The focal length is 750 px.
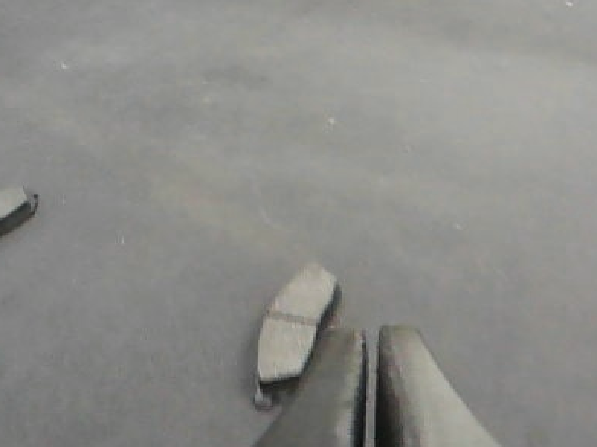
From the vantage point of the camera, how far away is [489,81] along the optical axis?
73.3cm

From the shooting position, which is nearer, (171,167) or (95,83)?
(171,167)

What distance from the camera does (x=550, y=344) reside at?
0.45 meters

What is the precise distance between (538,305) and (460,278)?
2.12 inches

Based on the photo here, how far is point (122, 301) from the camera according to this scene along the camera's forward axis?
493mm

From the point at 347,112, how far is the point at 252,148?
0.339 feet

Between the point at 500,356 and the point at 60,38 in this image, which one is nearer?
the point at 500,356

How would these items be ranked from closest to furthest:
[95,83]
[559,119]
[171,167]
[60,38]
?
[171,167] → [559,119] → [95,83] → [60,38]

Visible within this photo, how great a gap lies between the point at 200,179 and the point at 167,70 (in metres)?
0.20

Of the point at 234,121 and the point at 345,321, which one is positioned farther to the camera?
the point at 234,121

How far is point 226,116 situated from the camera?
2.221ft

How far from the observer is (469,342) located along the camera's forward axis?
45.5cm

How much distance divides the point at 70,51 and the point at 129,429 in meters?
0.49

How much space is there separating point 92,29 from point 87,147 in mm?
245

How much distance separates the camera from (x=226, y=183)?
0.59 m

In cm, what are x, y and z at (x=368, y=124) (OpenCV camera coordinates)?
(6.3, -8.9, 66.5)

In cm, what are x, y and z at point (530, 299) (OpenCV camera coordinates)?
(15.1, 5.0, 48.3)

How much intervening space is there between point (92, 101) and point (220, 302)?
300mm

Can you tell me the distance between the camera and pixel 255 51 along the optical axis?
0.79 metres

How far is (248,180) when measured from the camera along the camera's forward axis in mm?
597

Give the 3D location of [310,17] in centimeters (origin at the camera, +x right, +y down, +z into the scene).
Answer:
(1.4, -23.8, 86.1)

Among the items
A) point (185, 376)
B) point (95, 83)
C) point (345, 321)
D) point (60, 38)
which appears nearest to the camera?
point (185, 376)

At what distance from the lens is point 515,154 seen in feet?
2.04
